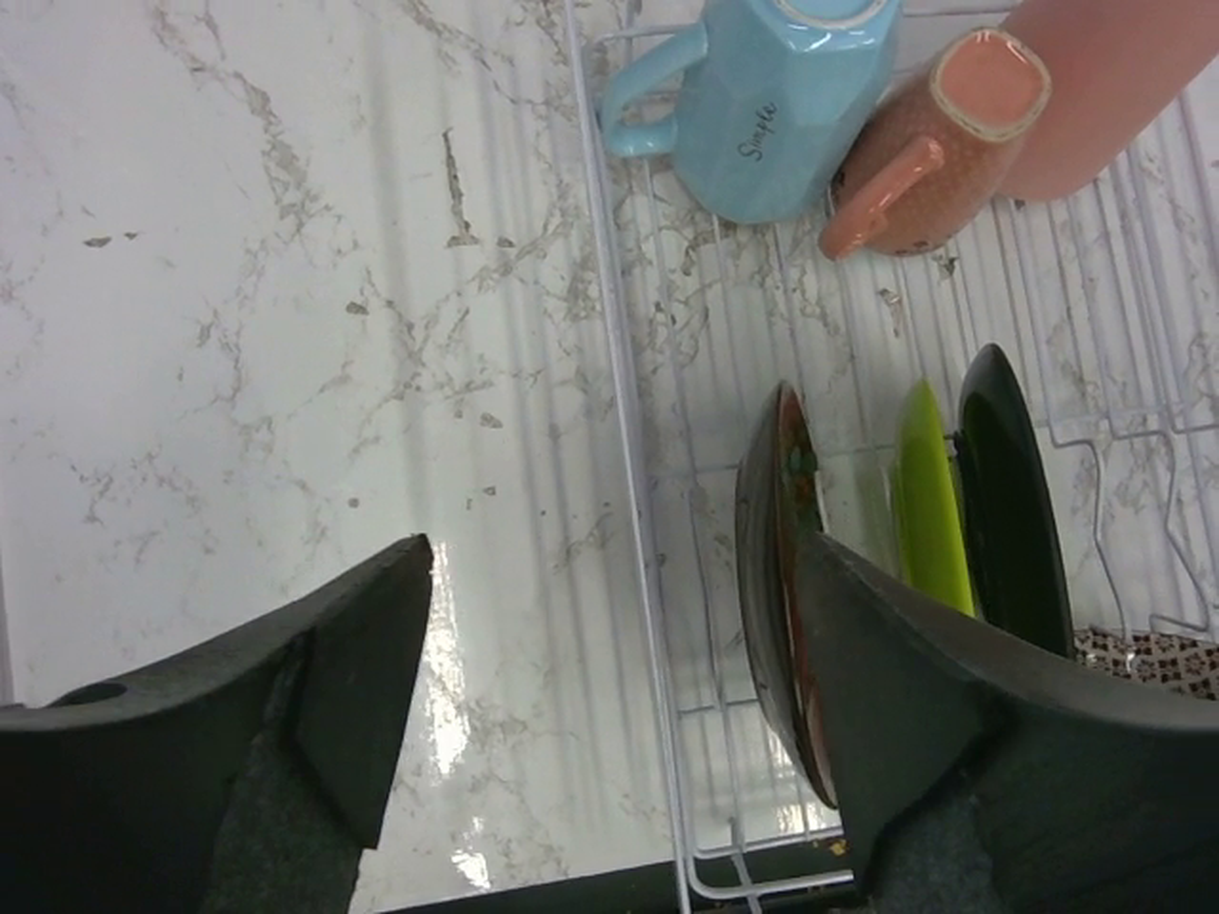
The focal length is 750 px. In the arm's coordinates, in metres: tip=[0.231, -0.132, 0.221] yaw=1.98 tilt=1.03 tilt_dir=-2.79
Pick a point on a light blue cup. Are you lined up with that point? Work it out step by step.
Light blue cup: pixel (785, 80)
Spot straight below the gripper: (578, 564)
Gap right in the picture ≈ 0.070 m
Gap up in the picture ≈ 0.171 m
Picture right, in the arm's axes = (cos(yaw), sin(yaw)) = (cos(1.98), sin(1.98)) = (-0.398, 0.917)
Picture up, in the arm's axes = (-sin(yaw), cos(yaw)) = (-0.917, -0.398)
Move = gap right × picture right + gap up × picture up = 0.070 × (-0.398, 0.917) + 0.171 × (-0.917, -0.398) = (-0.185, -0.004) m
Target = tip + move = (0.231, -0.132) + (-0.185, -0.004) = (0.046, -0.136) m
Distance to move = √((-0.185)² + (-0.004)²) = 0.185 m
Lined up (within 0.02 m)? 0.185 ≥ 0.02, so no
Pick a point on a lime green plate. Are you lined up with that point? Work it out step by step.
Lime green plate: pixel (924, 494)
Spot straight below the gripper: (578, 564)
Gap right in the picture ≈ 0.111 m
Gap up in the picture ≈ 0.022 m
Picture right, in the arm's axes = (cos(yaw), sin(yaw)) = (cos(1.98), sin(1.98)) = (-0.398, 0.917)
Picture up, in the arm's axes = (-sin(yaw), cos(yaw)) = (-0.917, -0.398)
Move = gap right × picture right + gap up × picture up = 0.111 × (-0.398, 0.917) + 0.022 × (-0.917, -0.398) = (-0.064, 0.093) m
Target = tip + move = (0.231, -0.132) + (-0.064, 0.093) = (0.167, -0.039) m
Distance to move = √((-0.064)² + 0.093²) = 0.113 m
Lined up (within 0.02 m)? 0.113 ≥ 0.02, so no
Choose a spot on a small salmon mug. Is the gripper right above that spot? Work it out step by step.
Small salmon mug: pixel (938, 147)
Spot straight below the gripper: (578, 564)
Gap right in the picture ≈ 0.135 m
Gap up in the picture ≈ 0.158 m
Picture right, in the arm's axes = (cos(yaw), sin(yaw)) = (cos(1.98), sin(1.98)) = (-0.398, 0.917)
Picture up, in the arm's axes = (-sin(yaw), cos(yaw)) = (-0.917, -0.398)
Move = gap right × picture right + gap up × picture up = 0.135 × (-0.398, 0.917) + 0.158 × (-0.917, -0.398) = (-0.199, 0.061) m
Target = tip + move = (0.231, -0.132) + (-0.199, 0.061) = (0.032, -0.071) m
Distance to move = √((-0.199)² + 0.061²) = 0.208 m
Lined up (within 0.02 m)? 0.208 ≥ 0.02, so no
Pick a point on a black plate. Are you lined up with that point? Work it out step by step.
Black plate: pixel (1014, 551)
Spot straight below the gripper: (578, 564)
Gap right in the picture ≈ 0.136 m
Gap up in the picture ≈ 0.002 m
Picture right, in the arm's axes = (cos(yaw), sin(yaw)) = (cos(1.98), sin(1.98)) = (-0.398, 0.917)
Picture up, in the arm's axes = (-sin(yaw), cos(yaw)) = (-0.917, -0.398)
Move = gap right × picture right + gap up × picture up = 0.136 × (-0.398, 0.917) + 0.002 × (-0.917, -0.398) = (-0.056, 0.124) m
Target = tip + move = (0.231, -0.132) + (-0.056, 0.124) = (0.175, -0.008) m
Distance to move = √((-0.056)² + 0.124²) = 0.136 m
Lined up (within 0.02 m)? 0.136 ≥ 0.02, so no
